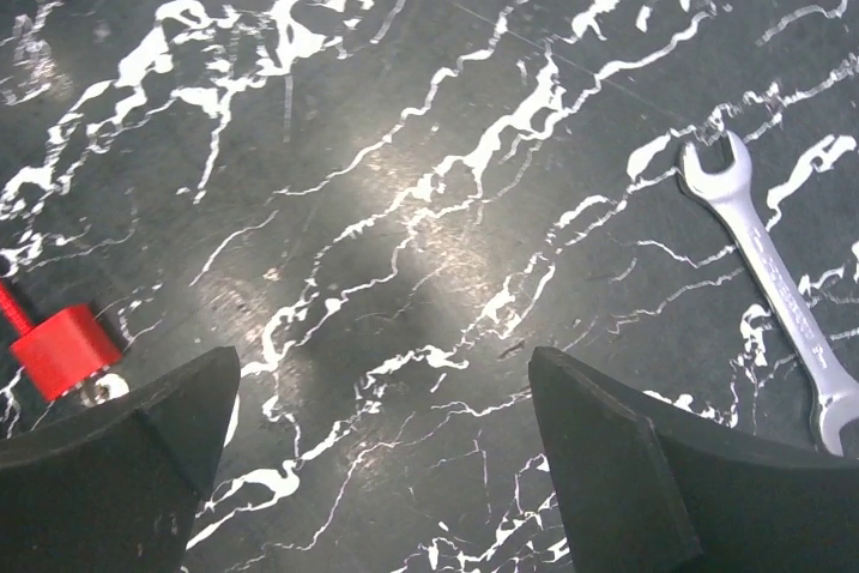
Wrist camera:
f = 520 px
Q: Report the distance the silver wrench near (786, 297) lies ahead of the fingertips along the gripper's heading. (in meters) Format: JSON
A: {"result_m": 0.078}
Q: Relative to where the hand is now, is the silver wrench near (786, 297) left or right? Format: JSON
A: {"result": "right"}
